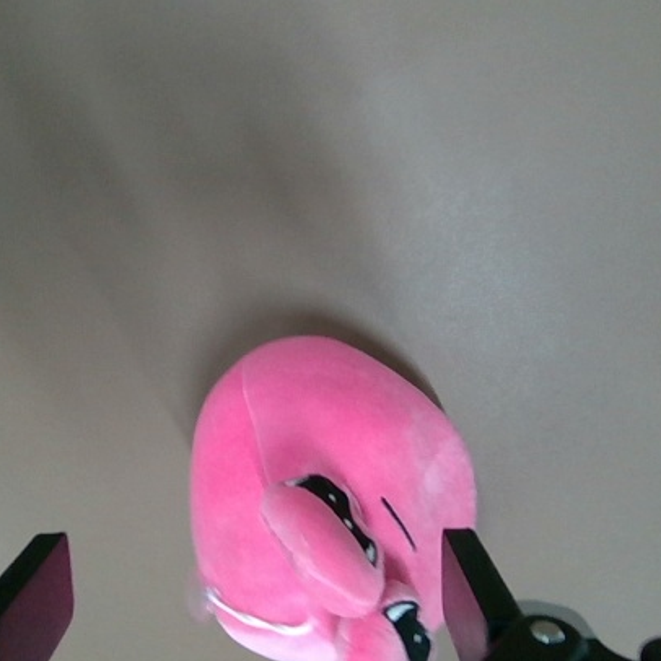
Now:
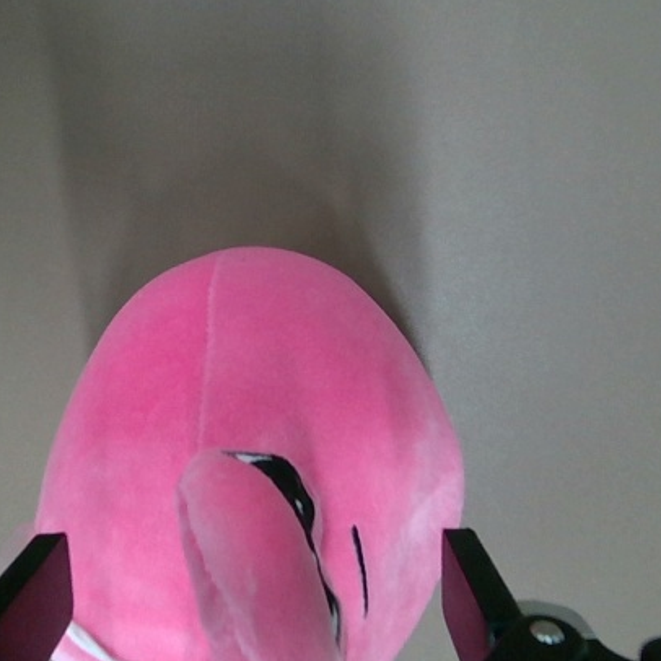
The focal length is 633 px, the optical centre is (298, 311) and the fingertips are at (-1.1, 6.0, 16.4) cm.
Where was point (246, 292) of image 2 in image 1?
[265, 383]
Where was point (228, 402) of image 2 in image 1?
[276, 454]
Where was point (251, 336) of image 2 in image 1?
[276, 409]
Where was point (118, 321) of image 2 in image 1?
[199, 427]
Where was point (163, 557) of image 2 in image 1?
[274, 555]
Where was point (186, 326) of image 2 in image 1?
[237, 417]
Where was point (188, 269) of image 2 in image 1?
[227, 380]
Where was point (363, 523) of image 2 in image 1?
[387, 493]
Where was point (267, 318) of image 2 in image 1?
[282, 394]
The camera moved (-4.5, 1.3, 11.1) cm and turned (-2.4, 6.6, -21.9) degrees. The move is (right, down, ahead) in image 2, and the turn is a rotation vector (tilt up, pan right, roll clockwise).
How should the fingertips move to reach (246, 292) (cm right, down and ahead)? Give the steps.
In image 1: (265, 383)
Lens distortion: small
With the camera's turn undone = (265, 383) rotated by (2.4, -6.6, 21.9) degrees = (173, 326)
Parallax in x = 173 − 246 = -73 px
Pixels from centre = 173 − 298 = -125 px
Depth = (focal length × move right − pixels from centre × move ahead) / parallax = (633 × (-4.5) − (-125) × 11.1) / (-73) = (-2848.5 − (-1387.5)) / (-73) = -1461 / (-73) = 20.0 cm
Right of the camera = (x − centre x) × depth / focal length = (246 − 298) × 20.0 / 633 = -1.6 cm
Down from the camera = (y − centre y) × depth / focal length = (292 − 311) × 20.0 / 633 = -0.6 cm
Offset = (right, down, depth) − fingertips = (-1.6, -0.6, 20.0) − (-1.1, 6.0, 16.4) = (-0.5, -6.6, 3.6) cm
Between the fingers? no
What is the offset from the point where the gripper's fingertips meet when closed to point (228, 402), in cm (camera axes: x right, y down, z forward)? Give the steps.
In image 1: (276, 454)
Lens distortion: small
With the camera's turn undone = (276, 454) rotated by (2.4, -6.6, 21.9) degrees = (157, 397)
Parallax in x = 157 − 228 = -71 px
Pixels from centre = 157 − 298 = -141 px
Depth = (focal length × move right − pixels from centre × move ahead) / parallax = (633 × (-4.5) − (-141) × 11.1) / (-71) = (-2848.5 − (-1565.1)) / (-71) = -1283.4 / (-71) = 18.1 cm
Right of the camera = (x − centre x) × depth / focal length = (228 − 298) × 18.1 / 633 = -2.0 cm
Down from the camera = (y − centre y) × depth / focal length = (402 − 311) × 18.1 / 633 = 2.6 cm
Offset = (right, down, depth) − fingertips = (-2.0, 2.6, 18.1) − (-1.1, 6.0, 16.4) = (-0.9, -3.4, 1.7) cm
Between the fingers? no
